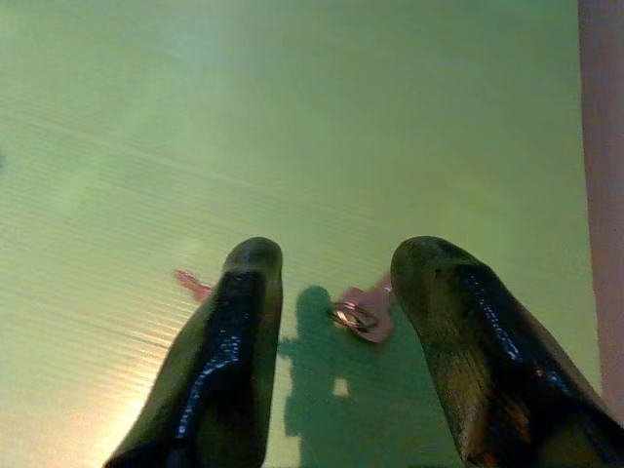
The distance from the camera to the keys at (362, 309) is 15.9cm.
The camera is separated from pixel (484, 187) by 20.0cm.
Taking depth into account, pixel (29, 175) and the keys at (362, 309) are 15.5cm apart.
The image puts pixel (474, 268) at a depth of 7.4cm.
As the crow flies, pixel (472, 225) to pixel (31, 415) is 19.1cm.
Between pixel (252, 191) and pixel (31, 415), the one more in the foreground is pixel (31, 415).
